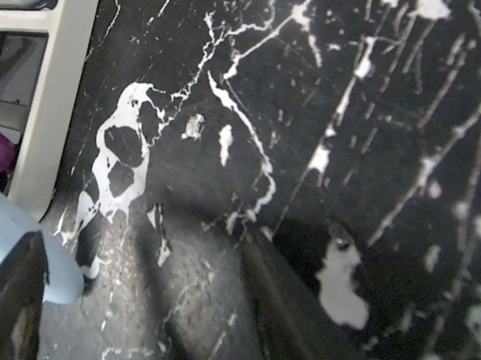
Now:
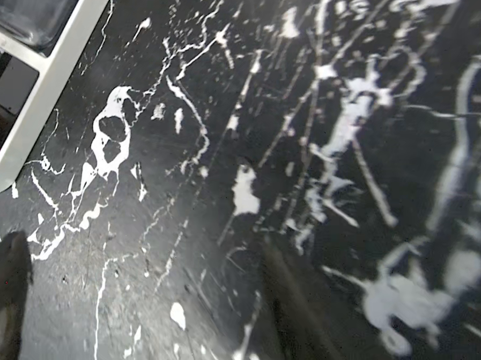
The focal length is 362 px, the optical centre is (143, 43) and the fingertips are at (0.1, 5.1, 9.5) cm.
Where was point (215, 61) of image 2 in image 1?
[290, 52]
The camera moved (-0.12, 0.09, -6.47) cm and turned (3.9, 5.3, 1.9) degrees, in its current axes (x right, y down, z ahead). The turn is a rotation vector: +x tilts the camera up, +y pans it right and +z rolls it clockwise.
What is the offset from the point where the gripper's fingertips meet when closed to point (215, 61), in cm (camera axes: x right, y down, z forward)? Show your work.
Same point in image 1: (290, 52)
Lens distortion: small
With the camera's turn undone = (290, 52) rotated by (-3.9, -5.3, -1.9) degrees = (253, 72)
Parallax in x = 253 - 215 = 38 px
Pixels from centre = 253 - 143 = 110 px
Depth = (focal length * move right - pixels from centre * move ahead) / parallax = (362 * (-0.12) - 110 * (-6.47)) / 38 = (-43.44 - (-711.7)) / 38 = 668.26 / 38 = 17.6 cm
Right of the camera = (x - centre x) * depth / focal length = (215 - 143) * 17.6 / 362 = 3.5 cm
Down from the camera = (y - centre y) * depth / focal length = (61 - 43) * 17.6 / 362 = 0.9 cm
Offset = (right, down, depth) - fingertips = (3.5, 0.9, 17.6) - (0.1, 5.1, 9.5) = (3.4, -4.2, 8.1) cm
Between the fingers? no
